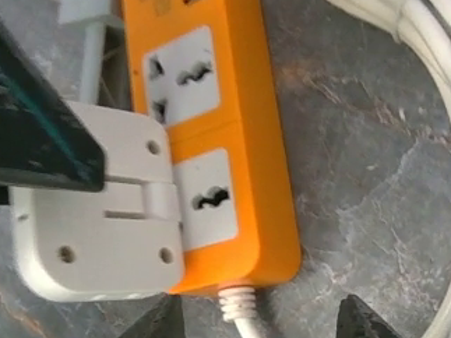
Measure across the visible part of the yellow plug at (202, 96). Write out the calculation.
Physical size ≈ 5.5 cm
Edge pixels: (134, 107), (272, 85)
Size in pixels = √((272 − 134)² + (107 − 85)²) = 140 px
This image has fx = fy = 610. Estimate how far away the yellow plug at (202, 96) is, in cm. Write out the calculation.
Distance = focal length × physical size ÷ size in pixels = 610 × 5.5 ÷ 140 = 24.0 cm
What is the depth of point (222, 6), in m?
0.224
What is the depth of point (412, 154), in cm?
21.4
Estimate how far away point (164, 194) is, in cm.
21.6
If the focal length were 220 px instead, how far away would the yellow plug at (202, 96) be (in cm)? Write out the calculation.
Distance = focal length × physical size ÷ size in pixels = 220 × 5.5 ÷ 140 = 8.6 cm
